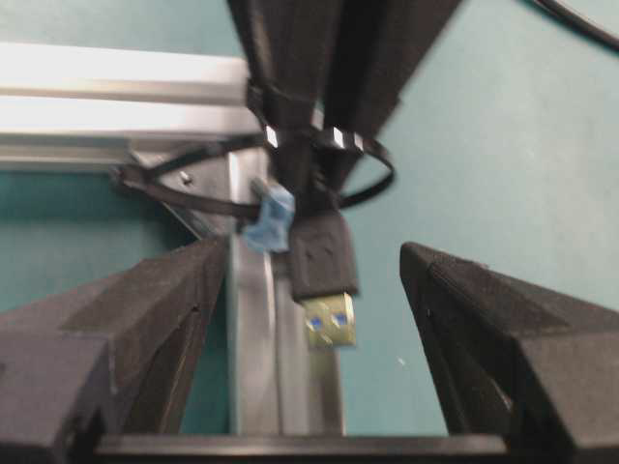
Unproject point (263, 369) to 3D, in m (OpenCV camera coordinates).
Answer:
(-0.010, 0.039, 0.169)

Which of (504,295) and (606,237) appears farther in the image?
(606,237)

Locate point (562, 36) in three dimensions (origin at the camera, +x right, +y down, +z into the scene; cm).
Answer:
(11.6, -8.5, 27.1)

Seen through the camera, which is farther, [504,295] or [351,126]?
[351,126]

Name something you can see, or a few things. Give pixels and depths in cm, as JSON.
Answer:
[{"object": "plug", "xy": [324, 280], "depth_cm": 14.9}, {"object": "blue scrap", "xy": [272, 217], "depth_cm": 17.5}]

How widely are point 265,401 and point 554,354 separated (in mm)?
95

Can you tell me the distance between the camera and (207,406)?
0.619ft

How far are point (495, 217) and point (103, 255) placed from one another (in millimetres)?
142

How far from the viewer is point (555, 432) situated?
0.082m

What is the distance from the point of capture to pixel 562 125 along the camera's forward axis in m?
0.254

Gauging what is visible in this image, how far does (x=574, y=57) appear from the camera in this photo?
26.8cm

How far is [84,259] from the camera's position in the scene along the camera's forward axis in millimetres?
197

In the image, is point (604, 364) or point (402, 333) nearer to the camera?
point (604, 364)

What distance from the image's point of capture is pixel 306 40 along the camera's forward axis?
0.131 meters

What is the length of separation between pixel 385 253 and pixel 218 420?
0.080 metres

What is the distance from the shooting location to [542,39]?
0.879 feet

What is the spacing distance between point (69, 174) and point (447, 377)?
141 mm

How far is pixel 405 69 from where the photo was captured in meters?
0.141
